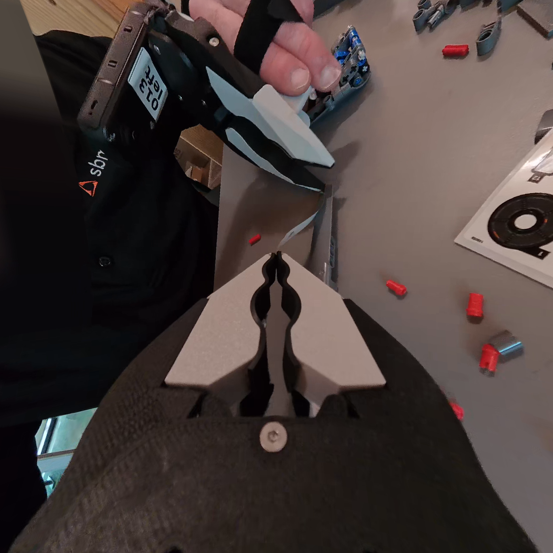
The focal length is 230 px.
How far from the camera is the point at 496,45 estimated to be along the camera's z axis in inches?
5.11

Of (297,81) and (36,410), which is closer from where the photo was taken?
(297,81)

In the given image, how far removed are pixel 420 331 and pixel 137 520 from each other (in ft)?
0.409

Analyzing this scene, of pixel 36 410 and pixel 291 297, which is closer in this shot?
pixel 291 297

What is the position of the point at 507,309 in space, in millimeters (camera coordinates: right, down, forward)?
(97, 14, 98)

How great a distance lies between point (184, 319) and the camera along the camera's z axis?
84 mm

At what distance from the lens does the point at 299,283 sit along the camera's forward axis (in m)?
0.104

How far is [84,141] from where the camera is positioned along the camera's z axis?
11.74 inches

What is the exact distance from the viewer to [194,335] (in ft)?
0.255

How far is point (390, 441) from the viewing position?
0.161 ft

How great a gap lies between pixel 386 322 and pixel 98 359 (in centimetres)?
34.4

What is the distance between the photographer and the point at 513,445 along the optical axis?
86 mm

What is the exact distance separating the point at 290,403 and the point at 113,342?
26.7 cm

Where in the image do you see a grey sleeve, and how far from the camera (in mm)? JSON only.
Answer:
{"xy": [507, 344], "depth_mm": 90}

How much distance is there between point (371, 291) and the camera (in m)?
0.141

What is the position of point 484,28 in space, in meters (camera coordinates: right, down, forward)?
(0.117, -0.139, 0.130)

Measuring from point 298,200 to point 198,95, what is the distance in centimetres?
11.3

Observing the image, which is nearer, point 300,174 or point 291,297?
point 291,297
